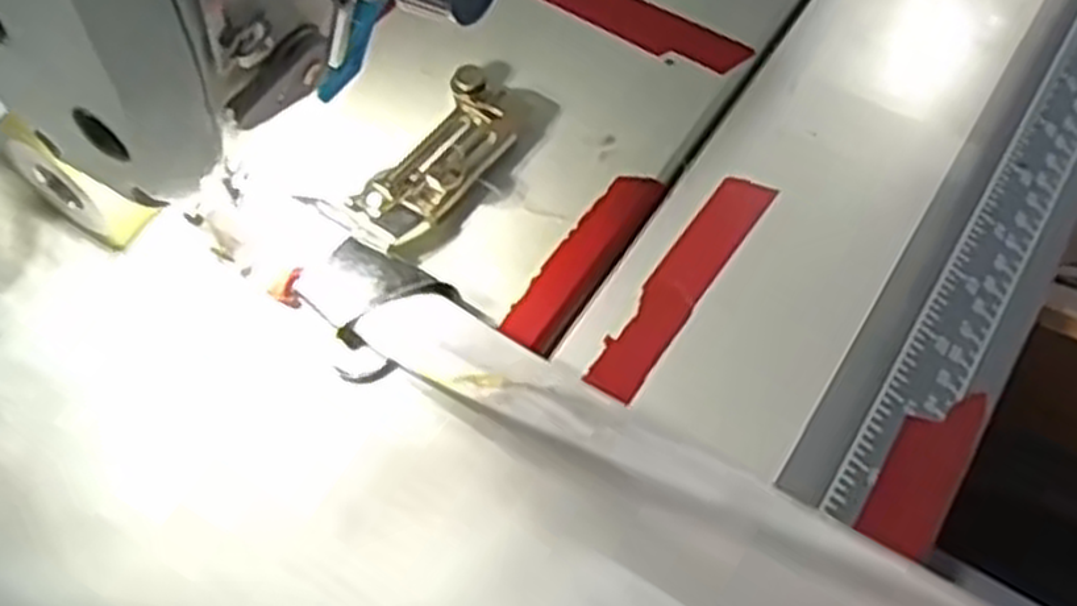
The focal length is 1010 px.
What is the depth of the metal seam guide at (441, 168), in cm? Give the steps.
Endpoints: (498, 91), (372, 241)
Real size ≈ 6.5 cm
Apparent size = √((498 − 372)² + (241 − 91)²) = 196 px
Depth = focal length × real size ÷ apparent size = 1010 × 6.5 ÷ 196 = 33.5 cm
